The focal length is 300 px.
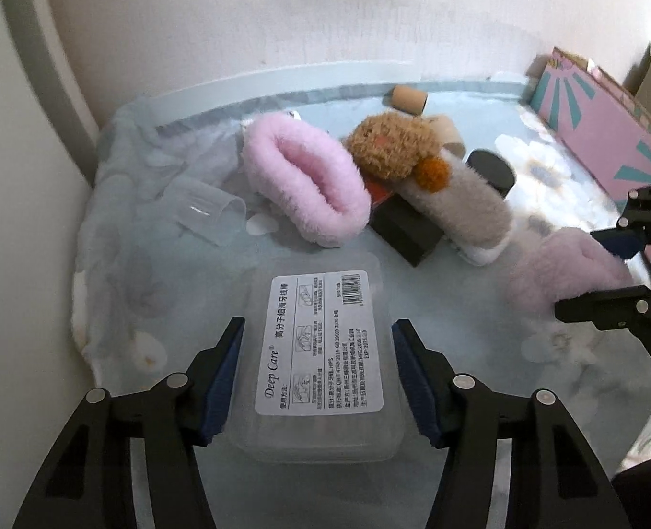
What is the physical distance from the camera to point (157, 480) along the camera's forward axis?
4.3 centimetres

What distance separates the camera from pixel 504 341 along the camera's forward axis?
0.14 metres

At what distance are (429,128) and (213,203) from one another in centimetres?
14.9

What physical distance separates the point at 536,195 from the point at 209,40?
306mm

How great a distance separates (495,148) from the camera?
0.769 ft

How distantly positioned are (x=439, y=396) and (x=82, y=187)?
0.23m

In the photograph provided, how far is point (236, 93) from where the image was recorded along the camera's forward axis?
0.22 metres

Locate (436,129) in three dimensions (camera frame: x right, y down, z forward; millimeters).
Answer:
(85, -102, 196)

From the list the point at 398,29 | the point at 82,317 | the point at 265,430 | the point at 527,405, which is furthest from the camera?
the point at 398,29

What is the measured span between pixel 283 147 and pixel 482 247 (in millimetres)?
127

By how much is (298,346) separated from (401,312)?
0.07 meters

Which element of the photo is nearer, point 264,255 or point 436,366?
point 436,366

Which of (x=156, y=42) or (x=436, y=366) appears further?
(x=156, y=42)

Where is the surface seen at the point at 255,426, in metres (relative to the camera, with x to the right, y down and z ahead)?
(-0.024, 0.056, 0.089)

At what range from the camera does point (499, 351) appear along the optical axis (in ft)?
0.46

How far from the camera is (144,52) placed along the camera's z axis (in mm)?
158

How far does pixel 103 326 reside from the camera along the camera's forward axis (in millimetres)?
119

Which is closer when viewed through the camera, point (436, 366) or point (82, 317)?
point (436, 366)

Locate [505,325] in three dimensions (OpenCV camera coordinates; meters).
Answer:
(0.105, 0.036, 0.147)

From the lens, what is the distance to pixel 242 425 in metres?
0.09

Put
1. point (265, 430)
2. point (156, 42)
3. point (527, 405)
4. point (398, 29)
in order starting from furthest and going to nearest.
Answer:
point (398, 29), point (156, 42), point (265, 430), point (527, 405)

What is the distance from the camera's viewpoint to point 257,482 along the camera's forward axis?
0.346 ft

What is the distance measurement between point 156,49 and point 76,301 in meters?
0.20
